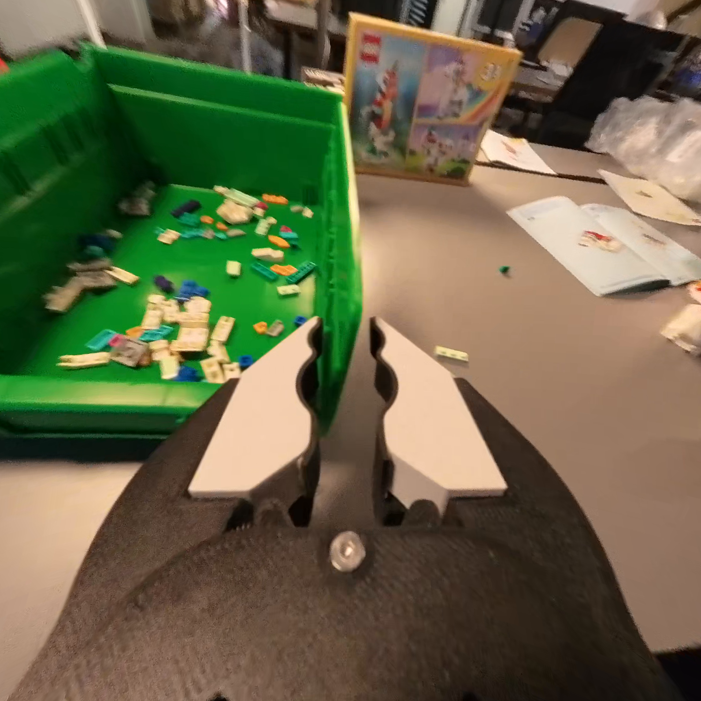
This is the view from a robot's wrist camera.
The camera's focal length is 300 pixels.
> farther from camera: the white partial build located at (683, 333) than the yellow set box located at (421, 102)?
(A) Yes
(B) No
B
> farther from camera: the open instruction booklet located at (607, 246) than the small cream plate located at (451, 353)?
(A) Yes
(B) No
A
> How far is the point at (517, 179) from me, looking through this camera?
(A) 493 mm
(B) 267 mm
A
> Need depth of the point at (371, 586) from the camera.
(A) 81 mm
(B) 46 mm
B
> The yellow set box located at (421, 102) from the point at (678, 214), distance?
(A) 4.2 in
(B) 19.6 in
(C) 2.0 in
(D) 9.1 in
B
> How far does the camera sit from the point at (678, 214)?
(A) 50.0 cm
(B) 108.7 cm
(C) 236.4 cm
A
